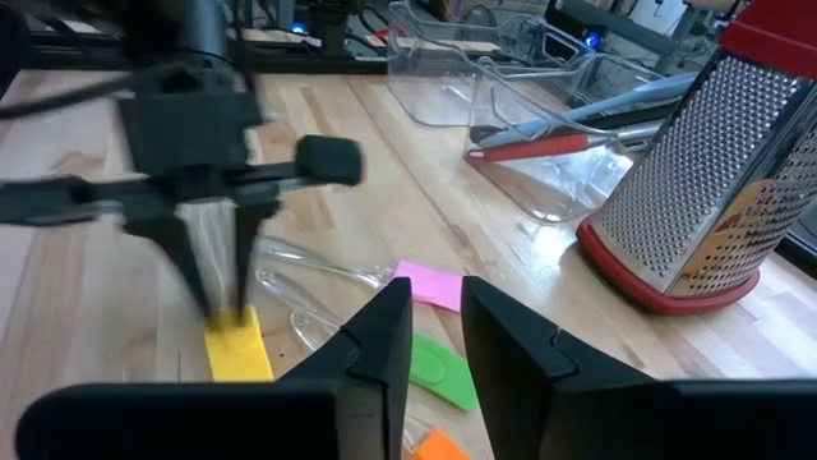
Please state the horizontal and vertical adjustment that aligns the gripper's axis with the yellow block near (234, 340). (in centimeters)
Left 11.4 cm / down 9.4 cm
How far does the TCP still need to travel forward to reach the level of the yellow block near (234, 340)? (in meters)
Approximately 0.112 m
